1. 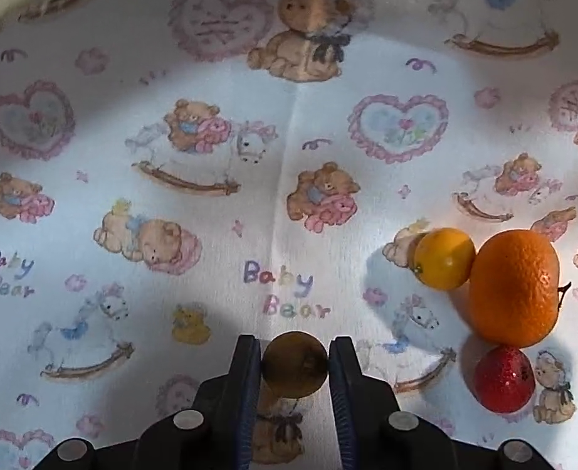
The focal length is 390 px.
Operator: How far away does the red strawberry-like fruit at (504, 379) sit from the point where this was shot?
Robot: It's 4.7 inches away.
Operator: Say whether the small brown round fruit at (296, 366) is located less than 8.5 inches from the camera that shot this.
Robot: yes
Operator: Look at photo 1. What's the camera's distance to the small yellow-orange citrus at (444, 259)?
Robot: It's roughly 6.1 inches from the lens.
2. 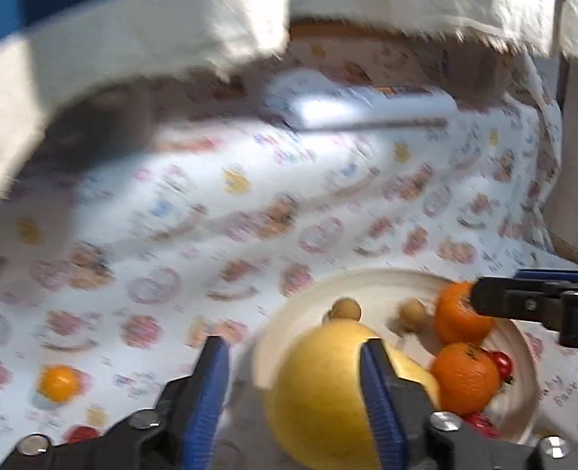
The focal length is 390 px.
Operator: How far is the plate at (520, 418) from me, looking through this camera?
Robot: Maybe 7.6 inches.
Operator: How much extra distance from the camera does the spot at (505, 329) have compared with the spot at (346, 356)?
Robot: My estimate is 3.7 inches.
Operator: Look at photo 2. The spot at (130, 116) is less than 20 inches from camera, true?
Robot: yes
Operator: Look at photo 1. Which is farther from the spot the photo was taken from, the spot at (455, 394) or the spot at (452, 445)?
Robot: Probably the spot at (455, 394).
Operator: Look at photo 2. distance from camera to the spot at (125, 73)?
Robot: That's 6.3 inches.
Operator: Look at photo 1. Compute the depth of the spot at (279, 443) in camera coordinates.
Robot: The spot at (279, 443) sits about 4.7 inches away.
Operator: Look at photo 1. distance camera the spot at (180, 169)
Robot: 5.6 inches from the camera.
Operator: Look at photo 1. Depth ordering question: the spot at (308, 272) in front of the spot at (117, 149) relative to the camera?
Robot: no
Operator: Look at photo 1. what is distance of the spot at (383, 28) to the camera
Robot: 3.9 inches, roughly.
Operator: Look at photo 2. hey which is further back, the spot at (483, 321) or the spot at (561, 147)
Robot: My answer is the spot at (561, 147).
